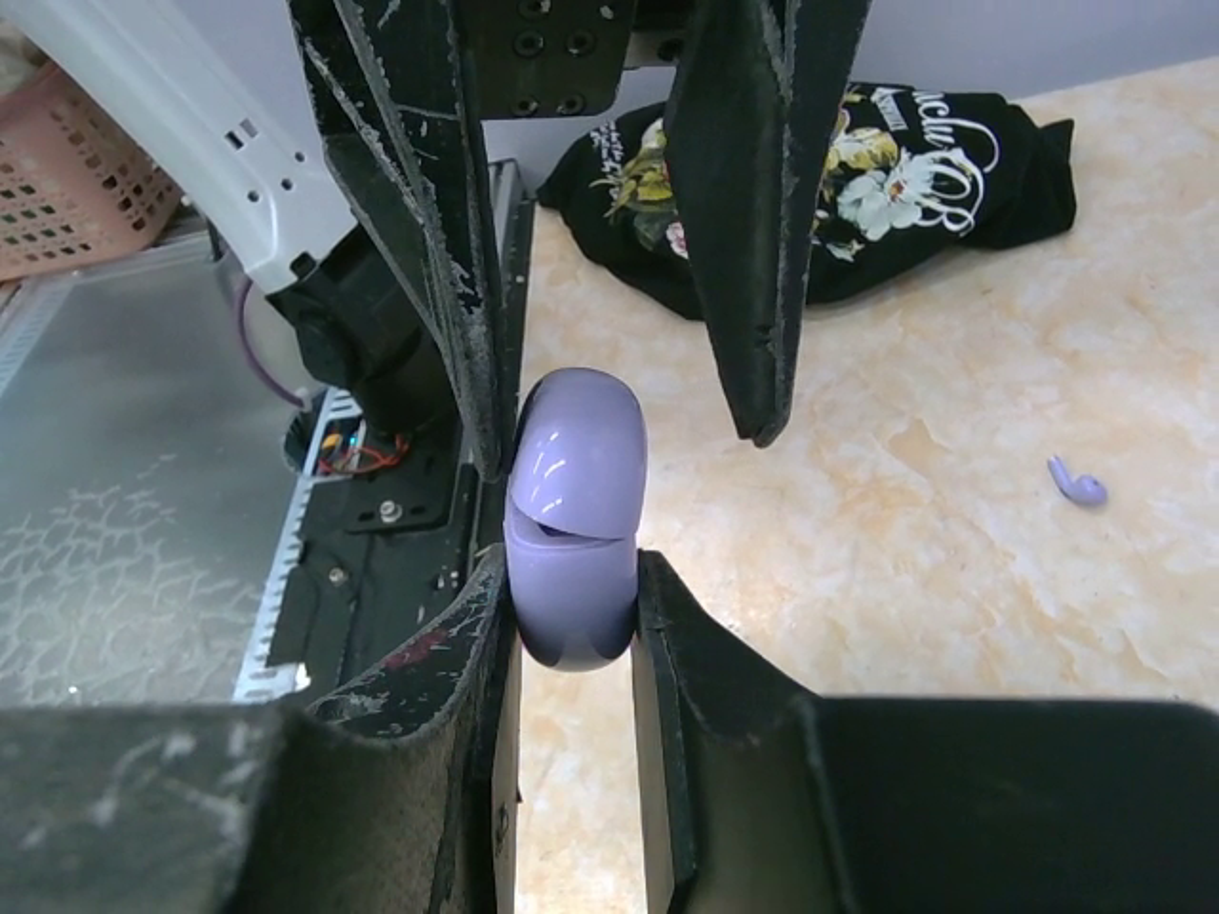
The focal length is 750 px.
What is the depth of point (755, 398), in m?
0.128
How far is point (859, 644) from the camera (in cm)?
36.4
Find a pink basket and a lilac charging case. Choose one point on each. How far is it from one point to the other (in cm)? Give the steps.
Pink basket: at (73, 176), depth ≈ 69.1 cm
Lilac charging case: at (572, 505), depth ≈ 11.0 cm
Offset in the image plane ≈ 56.8 cm
Depth offset = 69.1 - 11.0 = 58.1 cm
Total distance = √(offset in the image plane² + depth offset²) = √(56.8² + 58.1²) = 81.3 cm
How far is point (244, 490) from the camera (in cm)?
52.2
